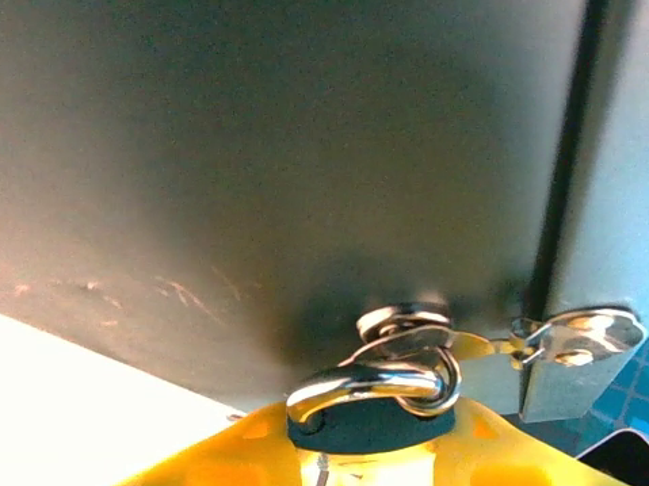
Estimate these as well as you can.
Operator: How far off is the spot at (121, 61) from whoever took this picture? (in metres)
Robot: 0.034
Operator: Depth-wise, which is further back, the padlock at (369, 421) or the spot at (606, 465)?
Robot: spot at (606, 465)
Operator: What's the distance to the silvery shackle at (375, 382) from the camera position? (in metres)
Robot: 0.067
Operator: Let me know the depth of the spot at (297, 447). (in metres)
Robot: 0.076
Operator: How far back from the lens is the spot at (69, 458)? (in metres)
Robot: 0.168
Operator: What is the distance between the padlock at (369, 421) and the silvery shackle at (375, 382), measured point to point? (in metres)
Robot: 0.012
